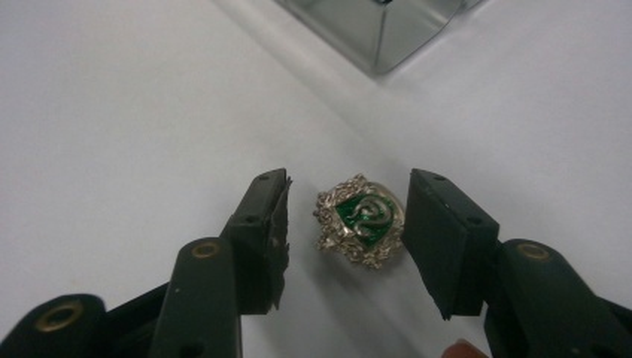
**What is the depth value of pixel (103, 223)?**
13.5 cm.

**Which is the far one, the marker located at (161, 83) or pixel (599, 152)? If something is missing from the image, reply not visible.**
not visible

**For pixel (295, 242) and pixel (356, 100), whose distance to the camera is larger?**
Pixel (356, 100).

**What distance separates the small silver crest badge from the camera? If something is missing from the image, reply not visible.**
9.7 cm.

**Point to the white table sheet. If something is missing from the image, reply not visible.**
(112, 112)

